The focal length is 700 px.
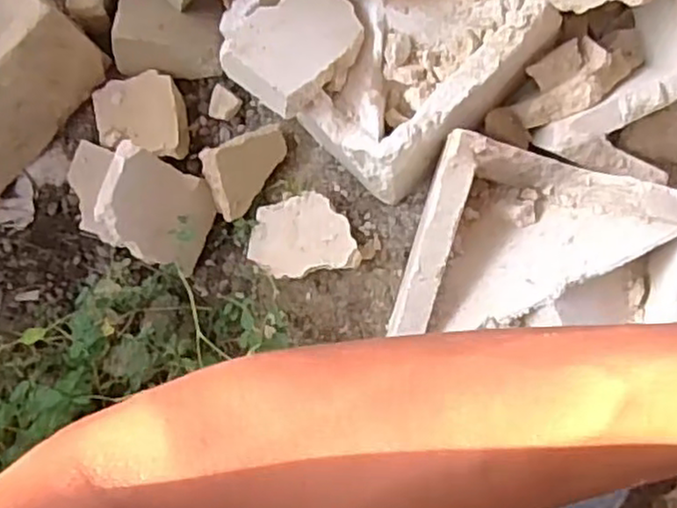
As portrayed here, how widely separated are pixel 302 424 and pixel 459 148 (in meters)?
0.329

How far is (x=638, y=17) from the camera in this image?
1.926 ft

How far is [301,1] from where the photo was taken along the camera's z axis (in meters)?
0.539

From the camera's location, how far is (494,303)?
1.664ft

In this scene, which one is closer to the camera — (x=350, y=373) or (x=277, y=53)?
(x=350, y=373)

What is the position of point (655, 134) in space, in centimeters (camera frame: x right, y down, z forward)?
(27.1, -10.2, 60.0)

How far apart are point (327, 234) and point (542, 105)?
200mm

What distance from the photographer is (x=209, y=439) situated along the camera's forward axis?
0.196 meters

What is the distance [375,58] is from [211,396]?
1.297 feet

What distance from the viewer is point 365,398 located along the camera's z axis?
0.656ft

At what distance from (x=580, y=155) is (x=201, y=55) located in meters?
0.345

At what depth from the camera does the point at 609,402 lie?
18.8cm

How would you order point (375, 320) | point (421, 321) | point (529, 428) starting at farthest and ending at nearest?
point (375, 320)
point (421, 321)
point (529, 428)

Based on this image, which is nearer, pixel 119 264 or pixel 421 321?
pixel 421 321

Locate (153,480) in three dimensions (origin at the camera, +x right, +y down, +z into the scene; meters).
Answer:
(-0.050, 0.061, 0.192)

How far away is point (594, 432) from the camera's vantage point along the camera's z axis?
187 mm

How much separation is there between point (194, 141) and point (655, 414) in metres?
0.544

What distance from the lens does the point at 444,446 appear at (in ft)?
0.629

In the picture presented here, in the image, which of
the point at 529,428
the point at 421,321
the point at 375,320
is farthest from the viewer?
the point at 375,320

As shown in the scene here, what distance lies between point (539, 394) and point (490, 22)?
1.321 ft

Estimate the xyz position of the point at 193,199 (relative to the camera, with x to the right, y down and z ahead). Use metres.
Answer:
(-0.123, -0.046, 0.595)

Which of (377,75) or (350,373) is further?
(377,75)

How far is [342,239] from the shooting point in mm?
579
